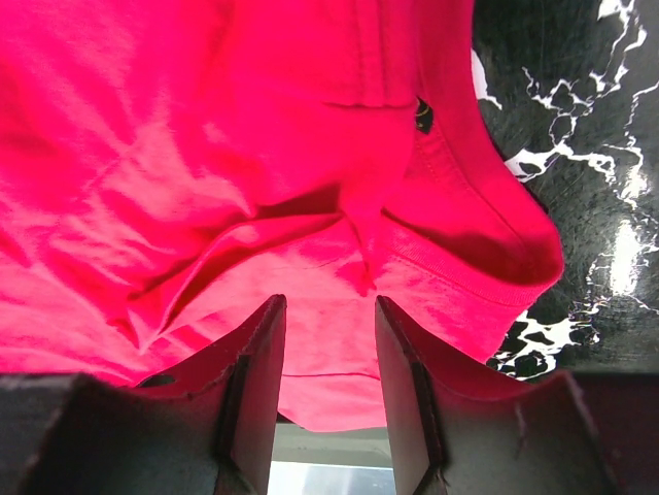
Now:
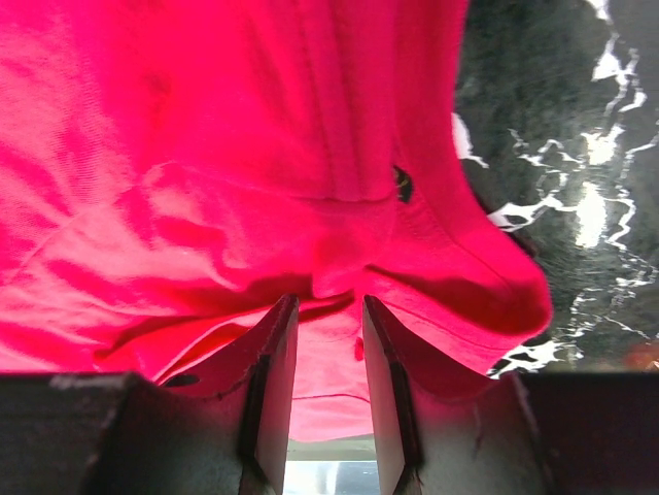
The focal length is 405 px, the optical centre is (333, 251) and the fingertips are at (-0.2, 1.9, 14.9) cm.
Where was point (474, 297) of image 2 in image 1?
[490, 254]
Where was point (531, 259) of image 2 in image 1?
[545, 214]
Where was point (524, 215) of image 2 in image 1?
[538, 163]
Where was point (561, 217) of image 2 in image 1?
[573, 166]
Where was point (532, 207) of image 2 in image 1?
[545, 155]
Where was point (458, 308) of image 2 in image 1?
[475, 263]
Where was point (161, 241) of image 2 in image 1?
[204, 171]
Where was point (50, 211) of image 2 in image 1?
[114, 140]
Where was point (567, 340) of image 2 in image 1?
[583, 318]
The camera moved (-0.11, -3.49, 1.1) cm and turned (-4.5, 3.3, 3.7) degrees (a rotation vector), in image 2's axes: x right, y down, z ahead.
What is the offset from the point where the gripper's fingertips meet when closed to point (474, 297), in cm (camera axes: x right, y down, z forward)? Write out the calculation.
In image 1: (490, 254)
Lens distortion: small
With the camera's turn undone = (490, 254) rotated by (4.5, -3.3, -3.7) degrees = (463, 213)
Shift in y = 213 − 297 = -84 px
Pixels from centre = 213 − 251 = -38 px
Depth = (focal length × move down − pixels from centre × move ahead) ÷ shift = (405 × (-3.49) − (-38) × 1.1) ÷ (-84) = (-1413.45 − (-41.8)) ÷ (-84) = -1371.65 ÷ (-84) = 16.3 cm
Right of the camera = (x − centre x) × depth ÷ focal length = (474 − 333) × 16.3 ÷ 405 = 5.7 cm
Down from the camera = (y − centre y) × depth ÷ focal length = (297 − 251) × 16.3 ÷ 405 = 1.9 cm
From the fingertips = (right, down, depth) − fingertips = (5.7, 1.9, 16.3) − (-0.2, 1.9, 14.9) = (5.9, 0.0, 1.4) cm
Between the fingers? no
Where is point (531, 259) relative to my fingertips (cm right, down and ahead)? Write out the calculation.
In image 1: (545, 214)
Lens distortion: small
With the camera's turn undone = (545, 214) rotated by (4.5, -3.3, -3.7) degrees = (515, 170)
Shift in y = 170 − 259 = -89 px
Pixels from centre = 170 − 251 = -81 px
Depth = (focal length × move down − pixels from centre × move ahead) ÷ shift = (405 × (-3.49) − (-81) × 1.1) ÷ (-89) = (-1413.45 − (-89.1)) ÷ (-89) = -1324.35 ÷ (-89) = 14.9 cm
Right of the camera = (x − centre x) × depth ÷ focal length = (531 − 333) × 14.9 ÷ 405 = 7.3 cm
Down from the camera = (y − centre y) × depth ÷ focal length = (259 − 251) × 14.9 ÷ 405 = 0.3 cm
From the fingertips = (right, down, depth) − fingertips = (7.3, 0.3, 14.9) − (-0.2, 1.9, 14.9) = (7.5, -1.6, 0.0) cm
Between the fingers? no
